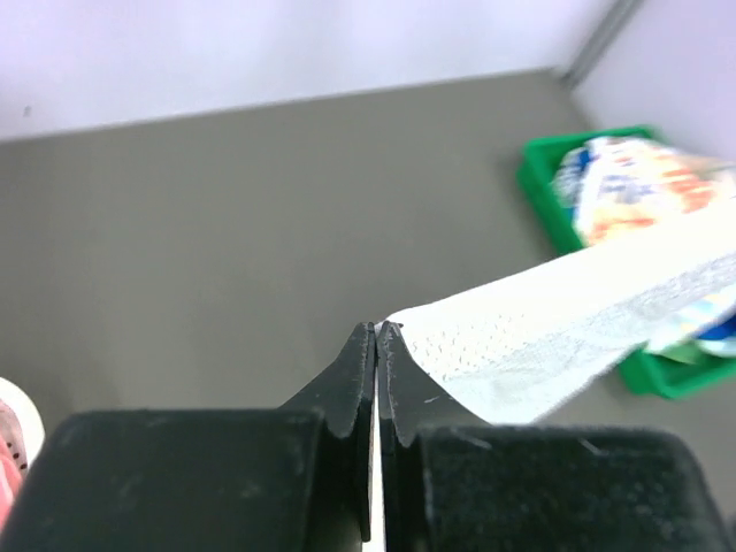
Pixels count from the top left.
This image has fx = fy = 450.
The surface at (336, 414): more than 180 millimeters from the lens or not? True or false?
False.
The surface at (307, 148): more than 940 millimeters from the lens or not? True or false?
False.
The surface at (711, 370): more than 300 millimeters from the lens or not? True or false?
True.
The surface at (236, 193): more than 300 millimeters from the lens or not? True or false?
True.
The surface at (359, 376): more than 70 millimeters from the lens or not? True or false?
True.
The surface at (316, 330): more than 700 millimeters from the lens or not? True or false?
False.
